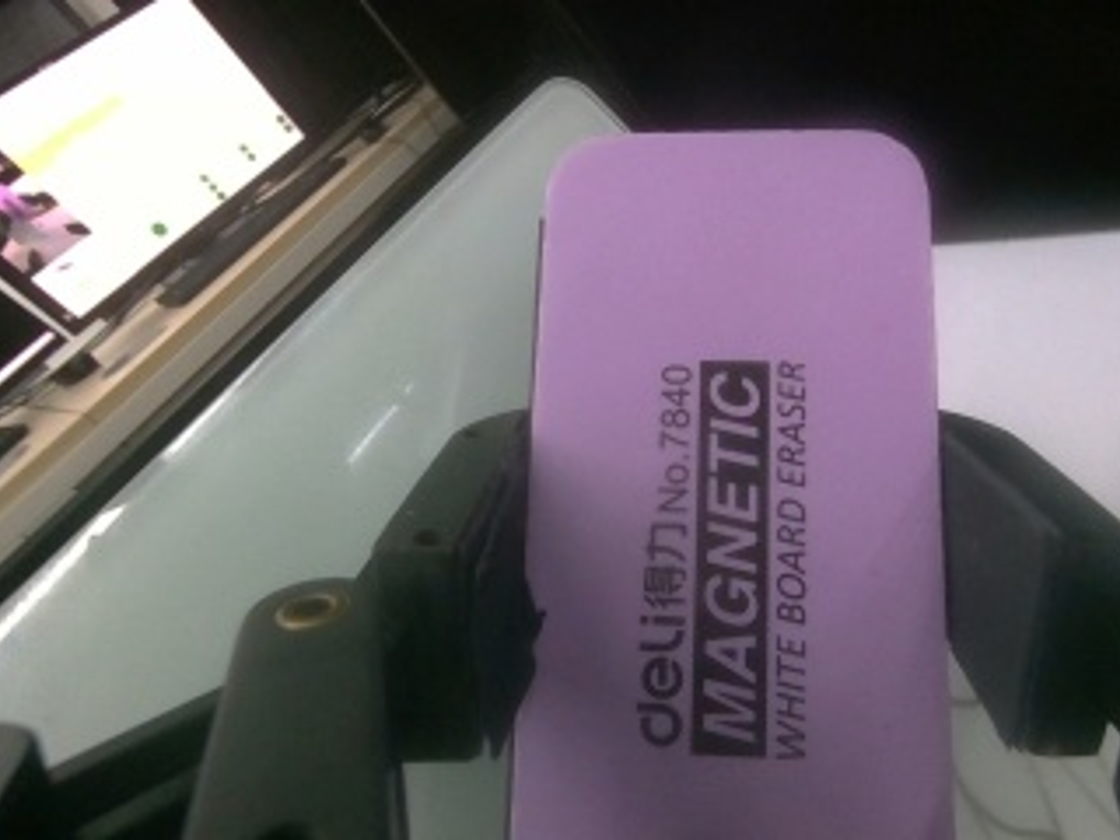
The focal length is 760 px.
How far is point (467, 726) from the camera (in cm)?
6.8
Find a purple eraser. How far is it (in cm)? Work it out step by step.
Location: (736, 715)
Opposite edges: (533, 486), (936, 486)
Size in pixels = 936 - 533 = 403 px
Physical size ≈ 4.3 cm
Depth = focal length · physical size / size in pixels = 760 · 4.3 / 403 = 8.1 cm
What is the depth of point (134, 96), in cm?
148.4
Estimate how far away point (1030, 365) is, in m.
0.399
